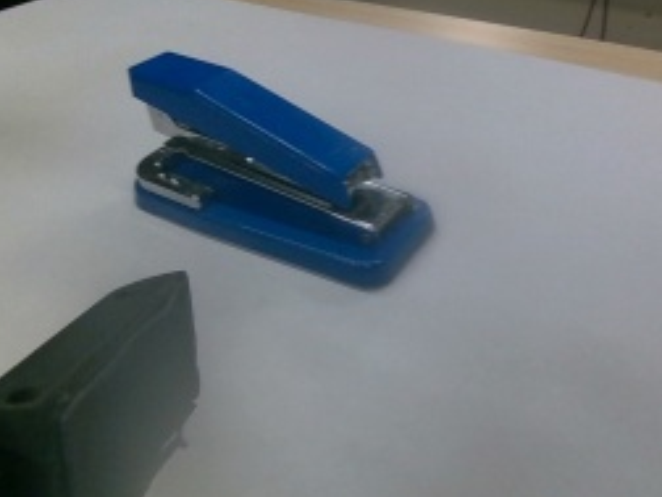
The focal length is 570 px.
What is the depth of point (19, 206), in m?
0.261
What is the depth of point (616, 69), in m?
0.394
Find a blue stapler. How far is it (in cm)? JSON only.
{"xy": [258, 174], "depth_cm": 23.0}
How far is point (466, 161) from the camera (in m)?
0.273
